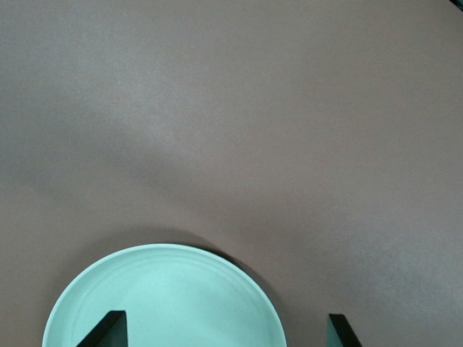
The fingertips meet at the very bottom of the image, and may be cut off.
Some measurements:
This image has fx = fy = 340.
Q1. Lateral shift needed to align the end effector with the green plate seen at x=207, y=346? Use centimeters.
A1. 2.6 cm left

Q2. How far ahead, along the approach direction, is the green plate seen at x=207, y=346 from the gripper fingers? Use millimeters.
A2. ~129 mm

